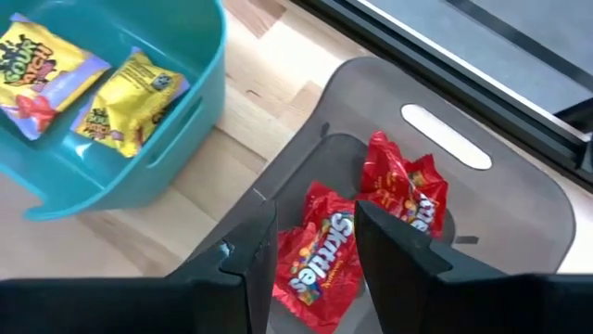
**Question:** What's the length of the vector from the red packet at x=320, y=254 to the surface at x=541, y=28 in millimeters? A rough figure will do. Format: JSON
**Answer:** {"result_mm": 1709}

**Question:** Estimate depth: the red packet at x=320, y=254. [millimeters] A rough figure will do. Format: JSON
**Answer:** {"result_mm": 191}

**Question:** Estimate the distance between the camera and the grey bin at x=519, y=199. [millimeters] A rough figure will do. Format: JSON
**Answer:** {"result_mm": 172}

**Question:** distance from camera to the surface at x=53, y=80 in millimeters? A rough figure will do. Format: JSON
**Answer:** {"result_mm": 214}

**Question:** Tell me the distance from the viewpoint to the surface at x=321, y=45. [millimeters] A rough figure will do. Format: JSON
**Answer:** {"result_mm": 254}

**Question:** Is distance camera to the surface at x=213, y=134 smaller than 400 mm? Format: JSON
**Answer:** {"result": true}

**Question:** How big is the depth gap between the surface at x=541, y=28 and the surface at x=434, y=211 in millimeters? A rough figure will do. Format: JSON
**Answer:** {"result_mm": 1133}

**Question:** I need to know if the surface at x=362, y=58 is closer than 300 mm to the camera. Format: JSON
**Answer:** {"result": true}

